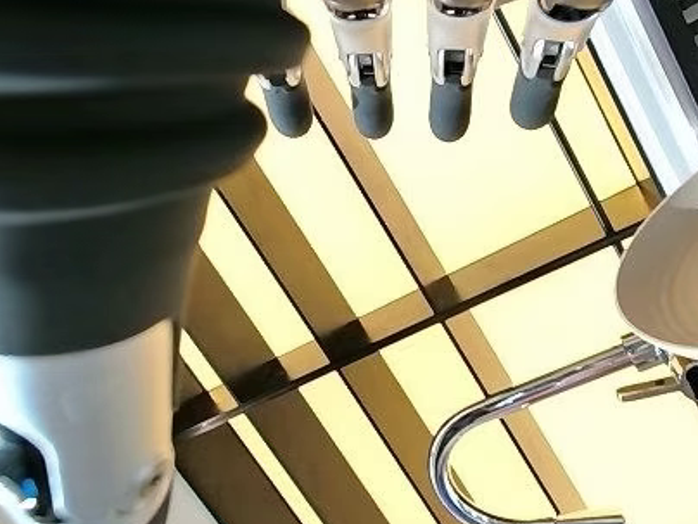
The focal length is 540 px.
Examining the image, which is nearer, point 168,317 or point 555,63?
point 168,317

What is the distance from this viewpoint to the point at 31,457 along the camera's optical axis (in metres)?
0.07

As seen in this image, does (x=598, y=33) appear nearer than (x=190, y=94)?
No

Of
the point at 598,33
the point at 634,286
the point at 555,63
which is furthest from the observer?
the point at 598,33

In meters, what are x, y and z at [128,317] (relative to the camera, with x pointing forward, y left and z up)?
(0.064, 0.025, -0.006)

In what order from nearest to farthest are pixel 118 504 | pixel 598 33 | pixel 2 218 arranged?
pixel 2 218 < pixel 118 504 < pixel 598 33

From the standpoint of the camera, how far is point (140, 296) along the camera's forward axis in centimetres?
6.4

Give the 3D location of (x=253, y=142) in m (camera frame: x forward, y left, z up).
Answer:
(0.067, 0.012, 0.014)

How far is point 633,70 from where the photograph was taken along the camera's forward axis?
1.711ft

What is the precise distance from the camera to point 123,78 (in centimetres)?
5.3

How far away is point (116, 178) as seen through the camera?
0.182 ft

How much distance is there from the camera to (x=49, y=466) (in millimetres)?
68

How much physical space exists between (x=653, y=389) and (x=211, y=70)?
22.77 inches

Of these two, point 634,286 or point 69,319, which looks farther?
point 634,286

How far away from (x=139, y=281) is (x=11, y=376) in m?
0.02

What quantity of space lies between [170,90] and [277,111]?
0.367ft

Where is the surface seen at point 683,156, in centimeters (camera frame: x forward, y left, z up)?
(52.6, -33.0, 10.4)

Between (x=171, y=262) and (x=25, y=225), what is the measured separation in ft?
0.05

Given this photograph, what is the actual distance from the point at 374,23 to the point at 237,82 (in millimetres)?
93

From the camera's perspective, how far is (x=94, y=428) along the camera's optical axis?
0.221ft

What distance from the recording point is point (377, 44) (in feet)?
0.50

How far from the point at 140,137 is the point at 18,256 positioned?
1.7cm

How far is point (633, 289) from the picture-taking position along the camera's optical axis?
33.6cm
